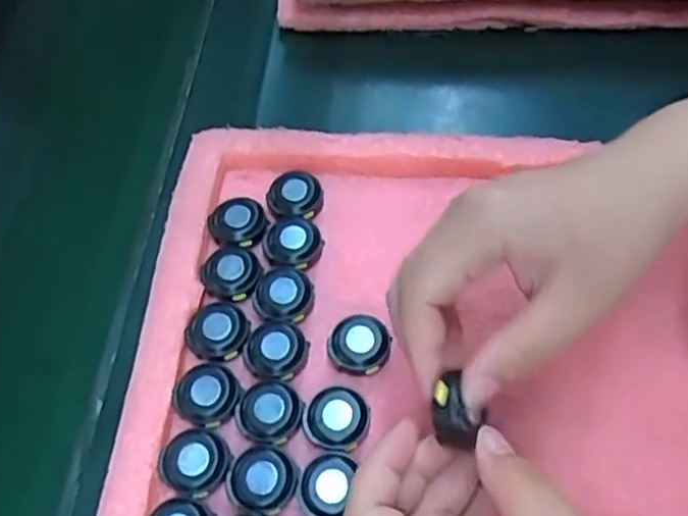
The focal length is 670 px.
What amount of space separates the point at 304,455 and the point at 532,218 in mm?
160

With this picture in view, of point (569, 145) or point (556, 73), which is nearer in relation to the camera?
point (569, 145)

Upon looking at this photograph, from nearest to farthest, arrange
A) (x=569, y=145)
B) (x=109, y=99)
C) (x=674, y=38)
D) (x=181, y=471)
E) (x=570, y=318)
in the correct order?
(x=570, y=318), (x=181, y=471), (x=569, y=145), (x=674, y=38), (x=109, y=99)

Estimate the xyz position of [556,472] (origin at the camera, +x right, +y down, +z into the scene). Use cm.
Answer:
(9.7, 9.8, 30.1)

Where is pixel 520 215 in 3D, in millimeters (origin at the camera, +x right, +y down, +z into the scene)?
(64, -15, 240)

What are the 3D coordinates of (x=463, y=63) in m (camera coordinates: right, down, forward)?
(0.082, -0.134, 0.457)

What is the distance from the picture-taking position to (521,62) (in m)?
0.453

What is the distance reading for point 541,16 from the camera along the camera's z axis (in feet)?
1.448

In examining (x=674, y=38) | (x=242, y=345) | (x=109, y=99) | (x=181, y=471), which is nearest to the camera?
(x=181, y=471)

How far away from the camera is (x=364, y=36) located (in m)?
0.459

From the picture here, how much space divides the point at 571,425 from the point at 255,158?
0.733 feet

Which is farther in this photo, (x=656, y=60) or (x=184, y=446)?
(x=656, y=60)

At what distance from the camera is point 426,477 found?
0.846ft

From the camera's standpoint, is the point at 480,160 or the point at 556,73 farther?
the point at 556,73

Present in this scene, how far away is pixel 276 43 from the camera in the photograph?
46.8 centimetres

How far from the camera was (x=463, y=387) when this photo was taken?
248 millimetres

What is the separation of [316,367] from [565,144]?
0.619ft

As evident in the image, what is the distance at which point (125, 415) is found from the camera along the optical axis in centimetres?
31.6

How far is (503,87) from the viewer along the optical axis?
0.456 m

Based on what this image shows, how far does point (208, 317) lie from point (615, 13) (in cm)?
33.0

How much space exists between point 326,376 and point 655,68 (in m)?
0.312

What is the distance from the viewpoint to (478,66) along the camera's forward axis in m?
0.456

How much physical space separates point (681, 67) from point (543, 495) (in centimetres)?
34.8
